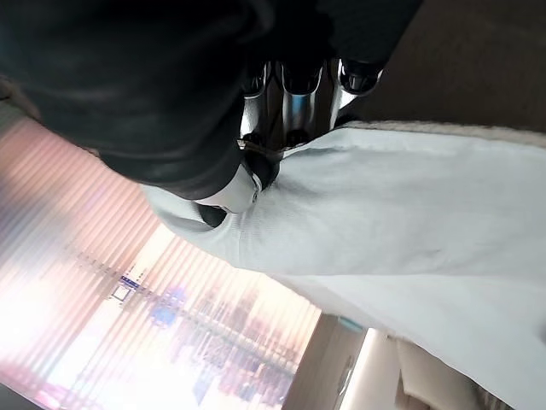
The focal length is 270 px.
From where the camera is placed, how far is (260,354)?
5.979 ft

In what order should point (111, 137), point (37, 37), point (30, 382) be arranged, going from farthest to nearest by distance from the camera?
point (30, 382), point (111, 137), point (37, 37)

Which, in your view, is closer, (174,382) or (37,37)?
(37,37)

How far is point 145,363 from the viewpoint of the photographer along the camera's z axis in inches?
66.74

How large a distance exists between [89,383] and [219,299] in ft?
2.937

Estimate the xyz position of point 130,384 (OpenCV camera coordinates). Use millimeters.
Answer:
(-792, 1011, 1657)

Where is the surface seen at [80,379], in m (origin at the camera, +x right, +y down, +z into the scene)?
(-1.076, 0.964, 1.626)

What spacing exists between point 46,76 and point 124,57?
0.030 metres

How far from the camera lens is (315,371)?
177.6cm

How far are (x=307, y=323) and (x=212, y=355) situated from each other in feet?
2.258

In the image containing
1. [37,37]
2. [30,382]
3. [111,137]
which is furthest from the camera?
[30,382]

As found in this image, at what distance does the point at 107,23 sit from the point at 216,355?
195.0cm

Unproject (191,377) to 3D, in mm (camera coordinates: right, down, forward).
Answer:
(-433, 1000, 1718)

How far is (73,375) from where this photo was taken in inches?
64.02

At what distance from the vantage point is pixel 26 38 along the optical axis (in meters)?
0.087

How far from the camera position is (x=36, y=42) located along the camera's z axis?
0.088 metres

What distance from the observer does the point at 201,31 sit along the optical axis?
0.339 feet

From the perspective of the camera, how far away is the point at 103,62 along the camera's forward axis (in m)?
0.094

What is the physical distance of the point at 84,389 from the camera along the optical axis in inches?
63.68

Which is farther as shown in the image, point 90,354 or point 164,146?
point 90,354

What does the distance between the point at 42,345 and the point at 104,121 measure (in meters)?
2.123

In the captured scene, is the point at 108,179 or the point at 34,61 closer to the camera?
the point at 34,61
